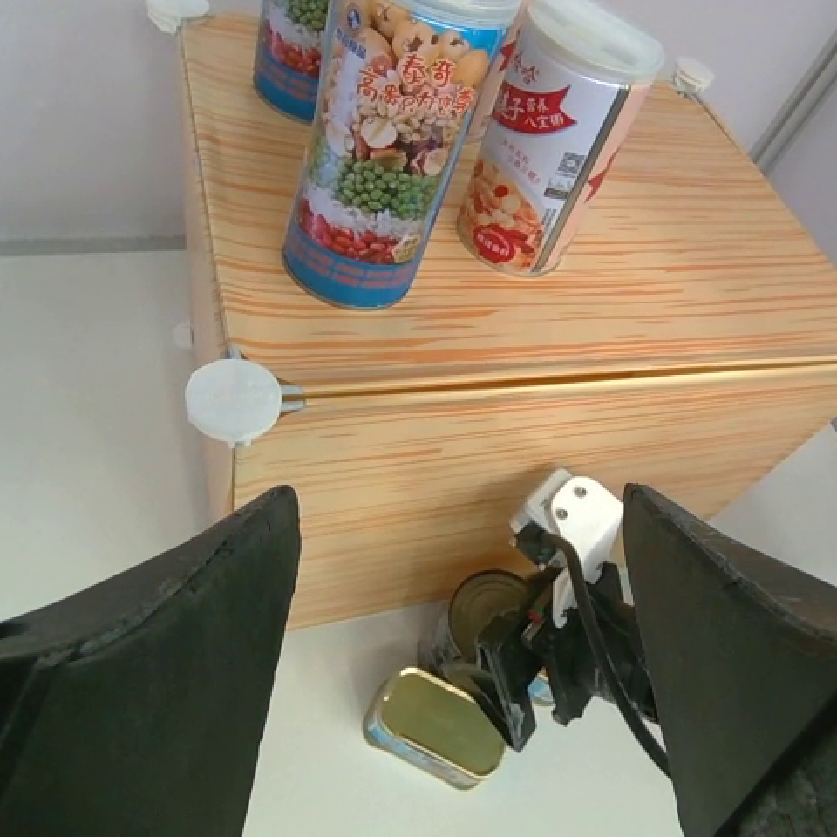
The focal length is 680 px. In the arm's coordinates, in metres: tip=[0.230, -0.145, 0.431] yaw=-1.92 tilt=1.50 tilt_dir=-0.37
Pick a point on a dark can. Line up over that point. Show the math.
Dark can: pixel (286, 34)
Going straight down, the gripper lands at: (298, 779)
Error right in the picture ≈ -0.076 m
Error up in the picture ≈ 0.303 m
Picture right, in the arm's axes = (cos(yaw), sin(yaw)) = (cos(-1.92), sin(-1.92)) = (-0.342, -0.940)
Picture up, in the arm's axes = (-sin(yaw), cos(yaw)) = (0.940, -0.342)
Move = error right * picture right + error up * picture up = -0.076 * (-0.342, -0.940) + 0.303 * (0.940, -0.342) = (0.311, -0.032) m
New position = tip + move = (0.230, -0.145) + (0.311, -0.032) = (0.541, -0.177) m
Length of the move = sqrt(0.311^2 + (-0.032)^2) = 0.313 m
Lined up to begin with (within 0.02 m)? 0.313 >= 0.02, so no
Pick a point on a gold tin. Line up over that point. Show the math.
Gold tin: pixel (426, 722)
Going straight down, the gripper lands at: (298, 779)
Error right in the picture ≈ 0.082 m
Error up in the picture ≈ 0.032 m
Picture right, in the arm's axes = (cos(yaw), sin(yaw)) = (cos(-1.92), sin(-1.92)) = (-0.342, -0.940)
Picture up, in the arm's axes = (-sin(yaw), cos(yaw)) = (0.940, -0.342)
Move = error right * picture right + error up * picture up = 0.082 * (-0.342, -0.940) + 0.032 * (0.940, -0.342) = (0.002, -0.088) m
New position = tip + move = (0.230, -0.145) + (0.002, -0.088) = (0.232, -0.233) m
Length of the move = sqrt(0.002^2 + (-0.088)^2) = 0.088 m
Lined up to begin with (within 0.02 m)? 0.088 >= 0.02, so no
